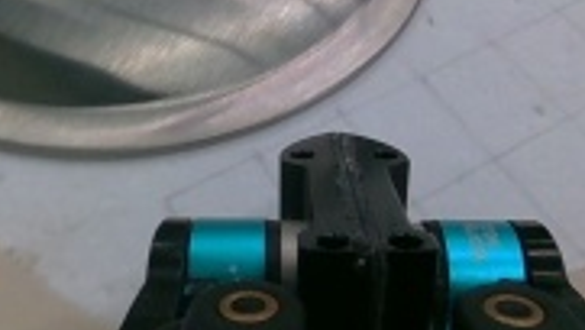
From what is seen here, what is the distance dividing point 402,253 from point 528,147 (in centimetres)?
7.4

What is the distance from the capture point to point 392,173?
0.09 metres

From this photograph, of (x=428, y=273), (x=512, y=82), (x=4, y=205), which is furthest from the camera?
(x=512, y=82)

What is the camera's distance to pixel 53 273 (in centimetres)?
11.9

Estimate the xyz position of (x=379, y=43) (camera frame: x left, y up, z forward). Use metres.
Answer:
(-0.019, 0.026, 0.151)

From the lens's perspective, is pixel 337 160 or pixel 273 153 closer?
pixel 337 160

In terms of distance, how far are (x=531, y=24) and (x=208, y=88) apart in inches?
2.92

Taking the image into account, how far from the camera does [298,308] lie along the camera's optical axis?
6.8cm

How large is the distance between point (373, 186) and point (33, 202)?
0.07m

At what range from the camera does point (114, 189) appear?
5.10 inches

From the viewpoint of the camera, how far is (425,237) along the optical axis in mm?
76

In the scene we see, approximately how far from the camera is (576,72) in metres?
0.15

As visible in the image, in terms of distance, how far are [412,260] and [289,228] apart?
0.050ft

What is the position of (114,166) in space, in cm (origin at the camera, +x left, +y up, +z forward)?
(3.4, 0.0, 13.3)

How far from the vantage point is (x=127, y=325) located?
71 millimetres

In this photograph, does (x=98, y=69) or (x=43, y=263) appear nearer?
(x=43, y=263)

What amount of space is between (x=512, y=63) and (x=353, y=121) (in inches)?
1.51

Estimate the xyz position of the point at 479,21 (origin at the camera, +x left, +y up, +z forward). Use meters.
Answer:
(-0.042, 0.032, 0.158)

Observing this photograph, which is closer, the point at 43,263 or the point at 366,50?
the point at 43,263

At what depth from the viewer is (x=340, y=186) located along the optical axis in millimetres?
86

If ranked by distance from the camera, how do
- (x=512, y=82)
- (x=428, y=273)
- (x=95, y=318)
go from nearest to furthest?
(x=428, y=273)
(x=95, y=318)
(x=512, y=82)

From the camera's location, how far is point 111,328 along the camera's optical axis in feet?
0.33
